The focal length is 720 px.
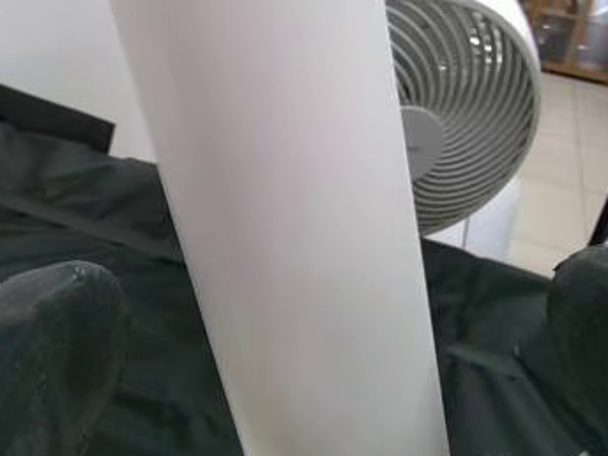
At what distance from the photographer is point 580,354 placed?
9.6 centimetres

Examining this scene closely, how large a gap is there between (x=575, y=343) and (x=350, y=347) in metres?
0.03

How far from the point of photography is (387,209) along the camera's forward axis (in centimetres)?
9.5

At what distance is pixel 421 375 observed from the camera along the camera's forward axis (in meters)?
0.11

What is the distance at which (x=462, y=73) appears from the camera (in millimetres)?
589

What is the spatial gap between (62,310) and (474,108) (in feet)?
1.84

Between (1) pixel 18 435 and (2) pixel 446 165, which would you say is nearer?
(1) pixel 18 435

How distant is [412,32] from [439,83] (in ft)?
0.16

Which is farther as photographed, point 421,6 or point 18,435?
point 421,6

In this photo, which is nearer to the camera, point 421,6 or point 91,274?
point 91,274

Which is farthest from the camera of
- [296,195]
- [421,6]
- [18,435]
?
[421,6]

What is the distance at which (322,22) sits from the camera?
0.08 m

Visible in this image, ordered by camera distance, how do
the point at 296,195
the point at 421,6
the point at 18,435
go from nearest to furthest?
the point at 18,435, the point at 296,195, the point at 421,6

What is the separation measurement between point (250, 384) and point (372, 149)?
3.7cm

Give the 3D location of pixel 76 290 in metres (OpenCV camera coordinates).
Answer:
(-0.028, 0.008, 0.087)

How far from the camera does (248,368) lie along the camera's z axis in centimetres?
9.9

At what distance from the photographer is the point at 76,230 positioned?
1.803ft

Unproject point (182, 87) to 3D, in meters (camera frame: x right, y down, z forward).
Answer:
(-0.014, -0.016, 0.083)

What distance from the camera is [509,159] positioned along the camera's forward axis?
2.108 ft

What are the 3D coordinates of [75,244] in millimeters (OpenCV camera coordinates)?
(-173, 13, 529)

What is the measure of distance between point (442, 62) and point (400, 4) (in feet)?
0.20

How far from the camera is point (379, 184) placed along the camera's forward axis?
9.3 cm
